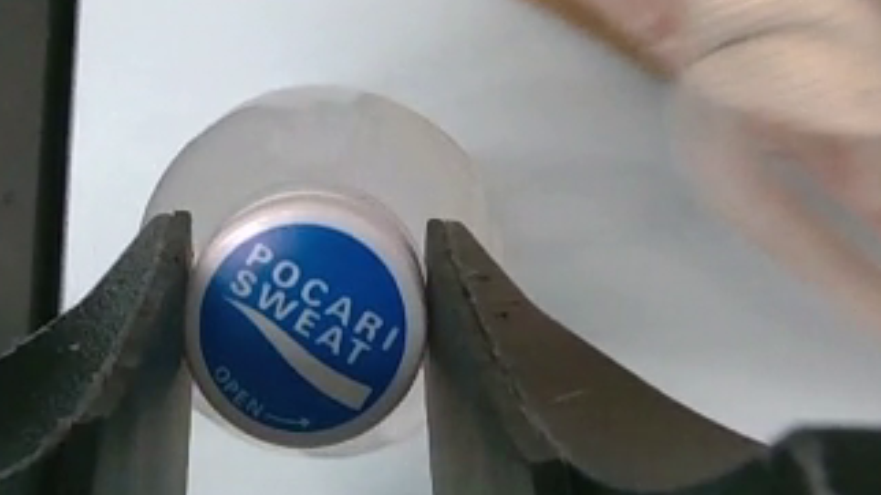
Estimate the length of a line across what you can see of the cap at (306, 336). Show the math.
Actual span ≈ 3.0 cm
Opposite edges: (306, 192), (306, 447)
Span in the image = 447 - 192 = 255 px
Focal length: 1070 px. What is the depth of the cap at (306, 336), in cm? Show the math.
Depth = focal length * actual span / span in the image = 1070 * 3.0 / 255 = 12.6 cm
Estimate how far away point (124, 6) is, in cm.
39.6
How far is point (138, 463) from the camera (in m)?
0.093
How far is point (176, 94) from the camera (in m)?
0.394
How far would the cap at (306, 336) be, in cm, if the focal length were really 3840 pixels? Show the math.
Depth = focal length * actual span / span in the image = 3840 * 3.0 / 255 = 45.2 cm
